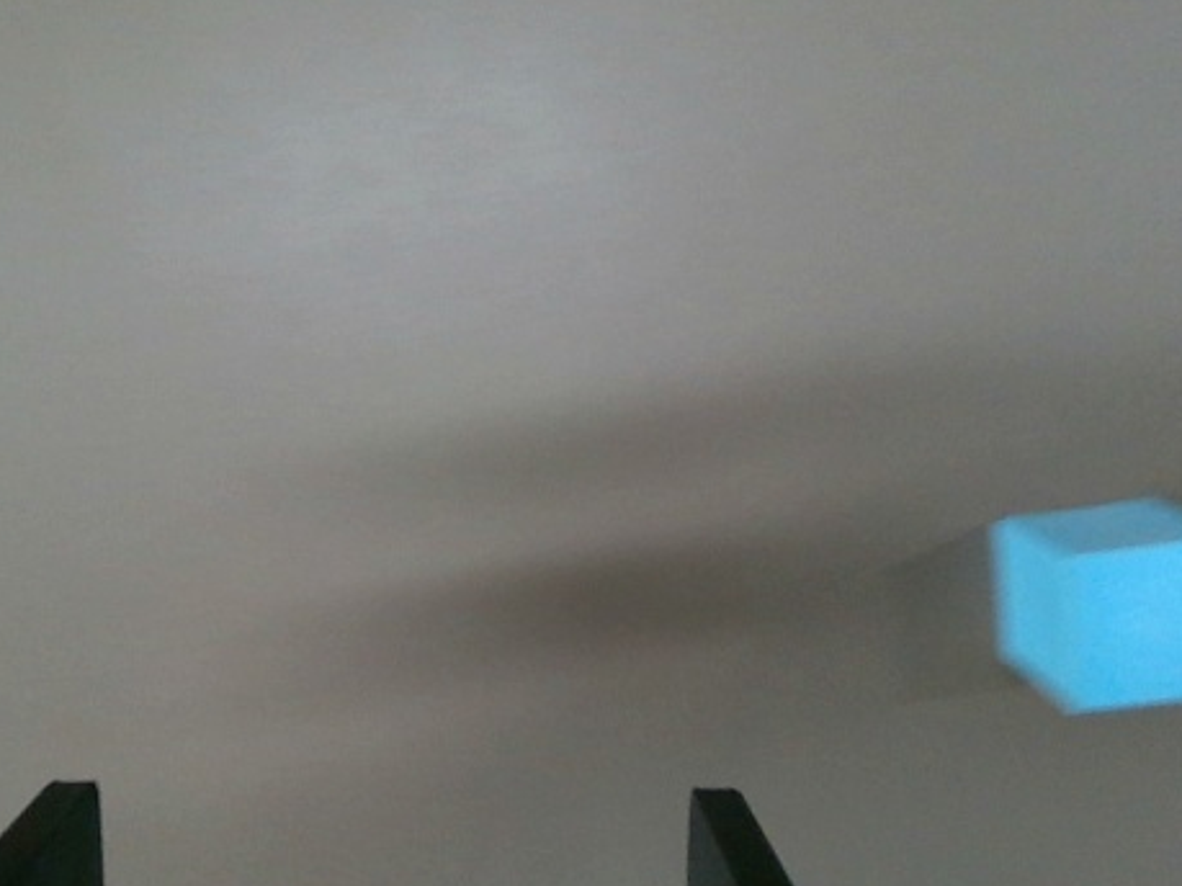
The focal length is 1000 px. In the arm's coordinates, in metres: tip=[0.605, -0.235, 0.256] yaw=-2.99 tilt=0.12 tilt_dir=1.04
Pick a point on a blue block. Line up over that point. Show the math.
Blue block: at (1126, 598)
Spot straight below the gripper: (482, 470)
Error right in the picture ≈ 0.232 m
Error up in the picture ≈ -0.037 m
Picture right, in the arm's axes = (cos(yaw), sin(yaw)) = (cos(-2.99), sin(-2.99)) = (-0.989, -0.151)
Picture up, in the arm's axes = (-sin(yaw), cos(yaw)) = (0.151, -0.989)
Move = error right × picture right + error up × picture up = 0.232 × (-0.989, -0.151) + (-0.037) × (0.151, -0.989) = (-0.235, 0.002) m
New position = tip + move = (0.605, -0.235) + (-0.235, 0.002) = (0.370, -0.233) m
Distance to move = √((-0.235)² + 0.002²) = 0.235 m
Lined up already (within 0.02 m)? 0.235 ≥ 0.02, so no
